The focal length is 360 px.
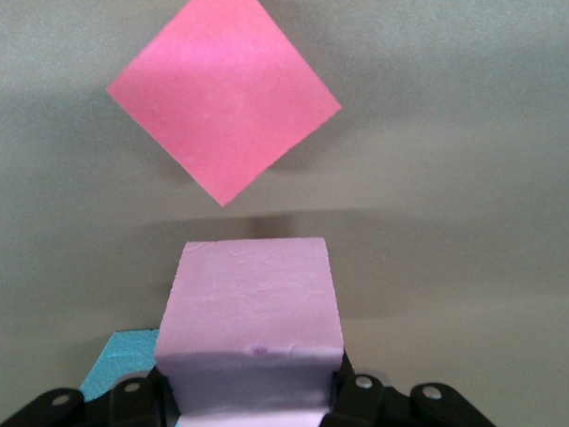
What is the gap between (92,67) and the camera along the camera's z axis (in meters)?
0.18

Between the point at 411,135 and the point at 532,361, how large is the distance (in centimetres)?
19.1

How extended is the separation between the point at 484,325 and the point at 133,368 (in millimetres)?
225

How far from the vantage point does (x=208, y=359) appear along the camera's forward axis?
115mm

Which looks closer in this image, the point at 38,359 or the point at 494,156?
the point at 494,156

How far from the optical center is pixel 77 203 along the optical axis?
0.682ft

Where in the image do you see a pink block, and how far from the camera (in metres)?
(252, 325), 0.123 metres

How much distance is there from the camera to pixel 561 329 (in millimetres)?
244

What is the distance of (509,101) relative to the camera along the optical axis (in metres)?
0.19

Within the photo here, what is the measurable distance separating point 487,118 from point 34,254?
0.27 metres

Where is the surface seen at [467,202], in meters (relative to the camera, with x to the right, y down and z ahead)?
(0.105, -0.006, 0.209)

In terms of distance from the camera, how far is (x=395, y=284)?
23.0 cm

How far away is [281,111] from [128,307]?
176 mm

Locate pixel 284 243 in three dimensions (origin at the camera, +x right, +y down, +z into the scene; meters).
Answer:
(0.000, 0.013, 0.159)

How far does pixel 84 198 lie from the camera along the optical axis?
0.21m

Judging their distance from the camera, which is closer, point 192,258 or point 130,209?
point 192,258

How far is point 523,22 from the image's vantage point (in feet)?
0.57

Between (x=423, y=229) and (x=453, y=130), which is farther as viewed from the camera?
(x=423, y=229)
